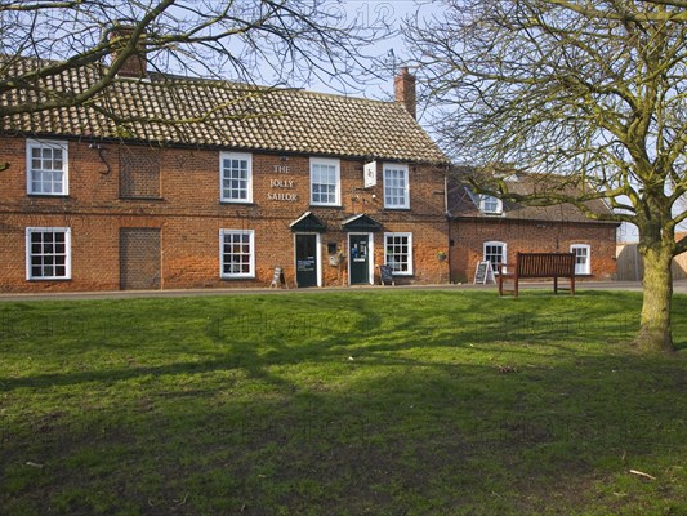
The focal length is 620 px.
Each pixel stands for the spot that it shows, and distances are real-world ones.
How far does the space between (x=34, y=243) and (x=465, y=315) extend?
46.6 feet

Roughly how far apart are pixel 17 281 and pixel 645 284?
57.5ft

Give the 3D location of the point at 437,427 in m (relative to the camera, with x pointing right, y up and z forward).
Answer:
(0.84, -1.50, 5.50)

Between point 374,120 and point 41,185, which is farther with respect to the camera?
point 374,120

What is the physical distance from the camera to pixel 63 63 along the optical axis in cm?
585

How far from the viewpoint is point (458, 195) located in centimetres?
2740

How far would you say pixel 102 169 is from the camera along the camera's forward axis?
20180 millimetres

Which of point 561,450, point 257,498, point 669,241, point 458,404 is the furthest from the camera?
point 669,241

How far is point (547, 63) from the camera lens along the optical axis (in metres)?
7.71

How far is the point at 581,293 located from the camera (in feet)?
53.7

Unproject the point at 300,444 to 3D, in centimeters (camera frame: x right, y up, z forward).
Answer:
(-34, -151, 501)

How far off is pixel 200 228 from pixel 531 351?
14.9 meters

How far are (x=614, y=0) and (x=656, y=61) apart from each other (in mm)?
2110

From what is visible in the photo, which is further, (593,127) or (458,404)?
(593,127)

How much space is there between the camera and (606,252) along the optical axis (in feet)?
101

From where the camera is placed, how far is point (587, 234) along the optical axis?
30.1m

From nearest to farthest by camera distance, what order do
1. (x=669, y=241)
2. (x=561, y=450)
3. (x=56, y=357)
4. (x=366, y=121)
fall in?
(x=561, y=450) → (x=56, y=357) → (x=669, y=241) → (x=366, y=121)

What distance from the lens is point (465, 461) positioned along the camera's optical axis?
474 centimetres

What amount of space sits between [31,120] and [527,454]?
6.31m

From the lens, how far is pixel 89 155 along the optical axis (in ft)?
66.0

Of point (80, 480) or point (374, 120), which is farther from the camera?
point (374, 120)

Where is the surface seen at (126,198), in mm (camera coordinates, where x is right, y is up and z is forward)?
(-7155, 1981, 20476)

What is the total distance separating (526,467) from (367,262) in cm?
1981
